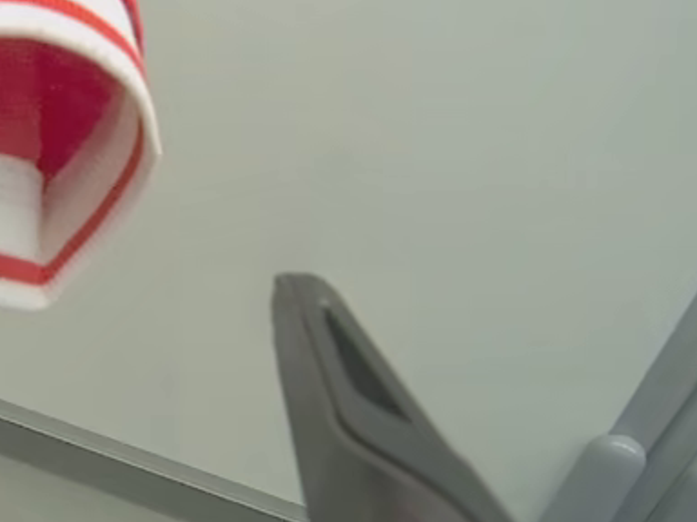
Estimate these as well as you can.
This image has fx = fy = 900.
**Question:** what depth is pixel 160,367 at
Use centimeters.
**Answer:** About 72.9 centimeters.

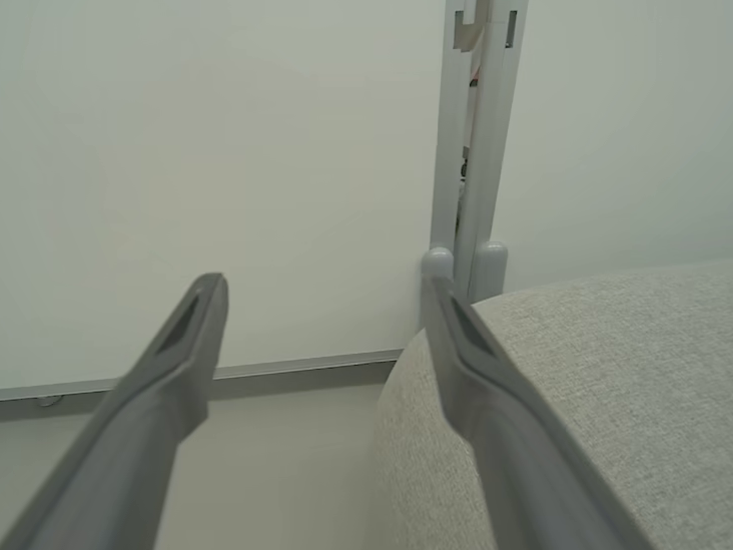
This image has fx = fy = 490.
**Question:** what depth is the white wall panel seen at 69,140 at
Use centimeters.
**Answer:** About 50.2 centimeters.

